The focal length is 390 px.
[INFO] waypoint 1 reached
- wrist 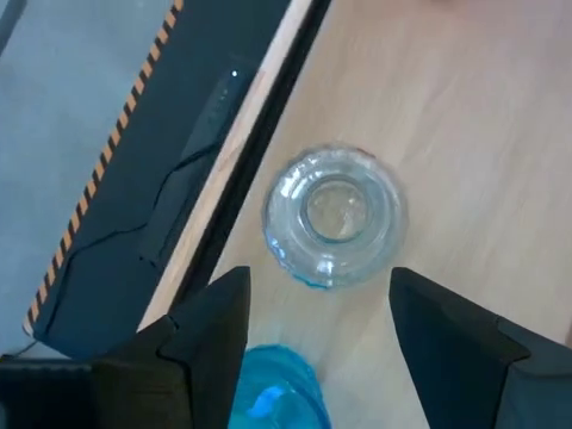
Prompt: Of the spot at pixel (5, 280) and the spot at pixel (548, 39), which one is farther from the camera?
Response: the spot at pixel (5, 280)

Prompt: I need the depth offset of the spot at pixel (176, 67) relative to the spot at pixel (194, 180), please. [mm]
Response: 517mm

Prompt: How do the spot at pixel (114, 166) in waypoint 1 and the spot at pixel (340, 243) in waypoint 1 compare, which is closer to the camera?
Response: the spot at pixel (340, 243) in waypoint 1

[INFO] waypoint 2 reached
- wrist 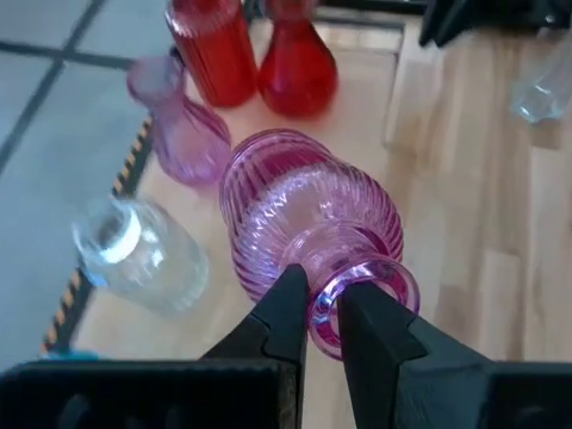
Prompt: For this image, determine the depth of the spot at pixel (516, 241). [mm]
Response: 422mm

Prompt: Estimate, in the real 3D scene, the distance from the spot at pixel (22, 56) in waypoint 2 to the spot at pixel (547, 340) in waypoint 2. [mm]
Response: 2395mm

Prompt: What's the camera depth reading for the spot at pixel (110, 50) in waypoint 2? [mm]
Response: 1881mm

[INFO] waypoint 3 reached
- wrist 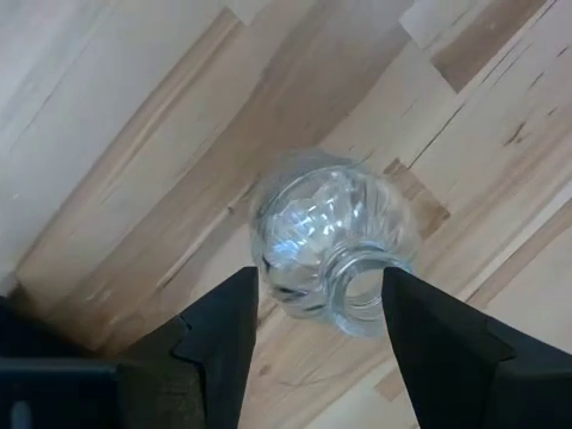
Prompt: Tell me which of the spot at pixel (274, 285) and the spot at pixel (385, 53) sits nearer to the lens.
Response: the spot at pixel (274, 285)

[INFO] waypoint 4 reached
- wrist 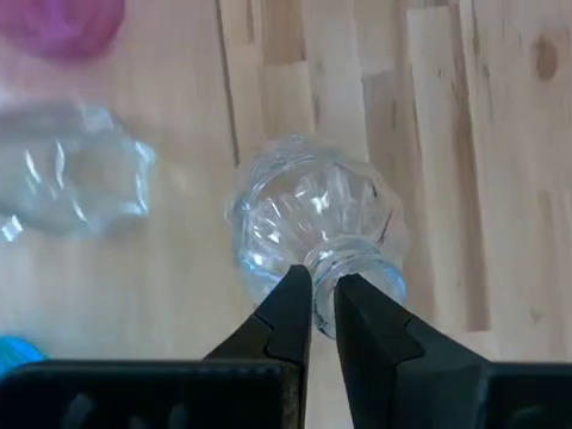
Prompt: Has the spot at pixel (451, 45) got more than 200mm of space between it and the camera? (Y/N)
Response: Y

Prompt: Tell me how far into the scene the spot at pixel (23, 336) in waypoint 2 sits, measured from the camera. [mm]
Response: 1316mm

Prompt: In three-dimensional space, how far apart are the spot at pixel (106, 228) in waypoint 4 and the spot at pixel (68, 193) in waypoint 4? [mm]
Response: 28mm

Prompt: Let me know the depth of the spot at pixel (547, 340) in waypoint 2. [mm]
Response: 378mm

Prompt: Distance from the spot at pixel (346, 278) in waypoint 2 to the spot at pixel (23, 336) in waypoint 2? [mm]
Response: 1576mm

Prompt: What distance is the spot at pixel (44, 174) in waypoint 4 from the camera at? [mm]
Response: 207mm

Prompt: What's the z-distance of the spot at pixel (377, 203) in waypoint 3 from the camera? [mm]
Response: 126mm

